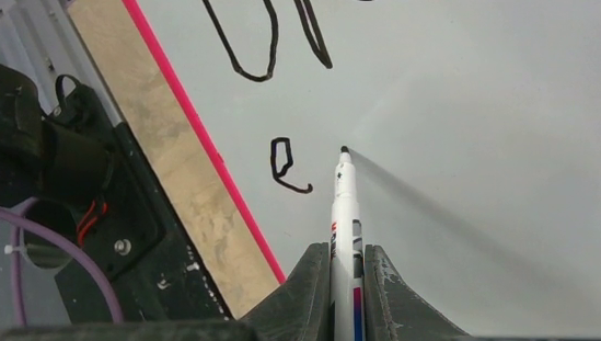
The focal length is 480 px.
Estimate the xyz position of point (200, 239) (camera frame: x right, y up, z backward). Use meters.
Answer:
(-0.079, -0.055, -0.393)

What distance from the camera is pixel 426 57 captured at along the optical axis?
0.502 ft

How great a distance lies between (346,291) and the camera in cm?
10.1

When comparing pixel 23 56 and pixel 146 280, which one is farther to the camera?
pixel 23 56

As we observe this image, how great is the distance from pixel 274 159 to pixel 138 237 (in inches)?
9.57

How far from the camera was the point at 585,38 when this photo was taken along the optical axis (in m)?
0.130

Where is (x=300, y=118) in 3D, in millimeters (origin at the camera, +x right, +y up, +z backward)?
(1, 20, -189)

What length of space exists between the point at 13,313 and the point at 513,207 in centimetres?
46.2

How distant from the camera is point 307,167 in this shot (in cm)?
20.4

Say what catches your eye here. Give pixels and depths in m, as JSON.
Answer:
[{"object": "white marker", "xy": [345, 208], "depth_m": 0.149}]

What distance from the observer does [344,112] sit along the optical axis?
17.9 centimetres

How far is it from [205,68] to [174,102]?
268 mm

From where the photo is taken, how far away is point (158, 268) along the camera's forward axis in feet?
1.316

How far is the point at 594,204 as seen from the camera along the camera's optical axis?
16.3cm

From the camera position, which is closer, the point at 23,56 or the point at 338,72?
the point at 338,72

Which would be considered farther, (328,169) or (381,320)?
(328,169)

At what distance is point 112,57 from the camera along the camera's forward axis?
0.503 meters

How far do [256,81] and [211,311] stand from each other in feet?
0.775
